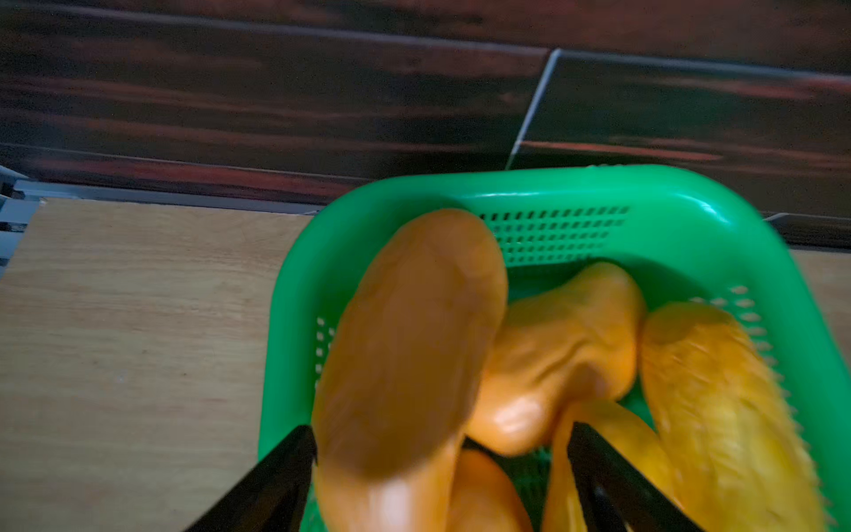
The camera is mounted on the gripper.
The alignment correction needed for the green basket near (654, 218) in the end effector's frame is 120 mm to the right and 37 mm up.
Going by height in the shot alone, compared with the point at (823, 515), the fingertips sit higher.
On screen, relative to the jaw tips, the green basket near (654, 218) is higher.
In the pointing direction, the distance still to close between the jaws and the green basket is 95 mm.
